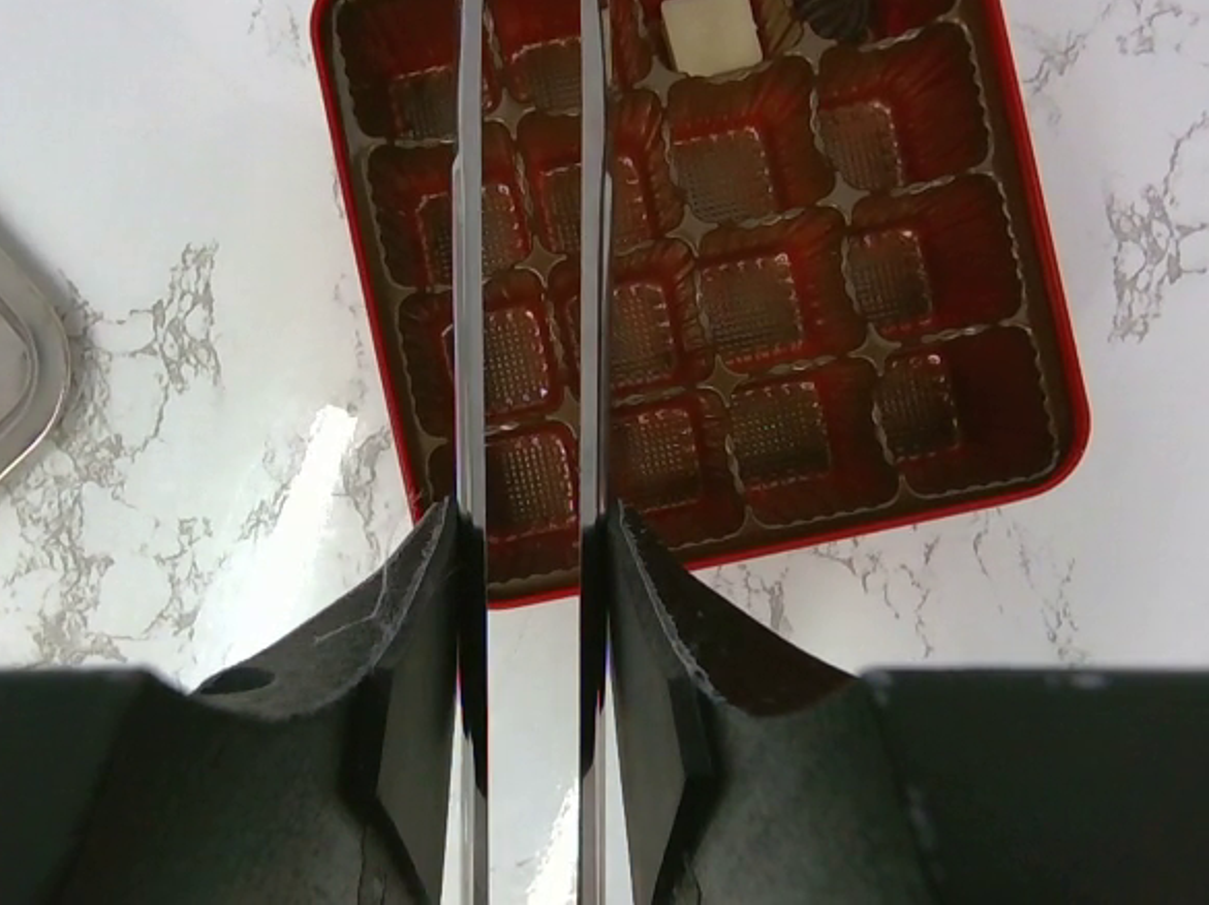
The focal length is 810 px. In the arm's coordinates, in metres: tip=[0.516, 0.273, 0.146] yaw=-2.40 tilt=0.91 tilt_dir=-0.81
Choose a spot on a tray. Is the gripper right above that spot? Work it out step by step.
Tray: pixel (844, 348)
Where the gripper would land: (547, 488)
Offset right in the picture ≈ 0.090 m
Offset up in the picture ≈ 0.042 m
Picture right, in the arm's axes = (cos(yaw), sin(yaw)) = (cos(-2.40), sin(-2.40)) = (-0.737, -0.675)
Picture up, in the arm's axes = (-sin(yaw), cos(yaw)) = (0.675, -0.737)
Move = offset right × picture right + offset up × picture up = 0.090 × (-0.737, -0.675) + 0.042 × (0.675, -0.737) = (-0.038, -0.092) m
Goal = tip + move = (0.516, 0.273) + (-0.038, -0.092) = (0.478, 0.181) m
Length of the move = √((-0.038)² + (-0.092)²) = 0.100 m
Lined up (within 0.02 m)? 0.100 ≥ 0.02, so no
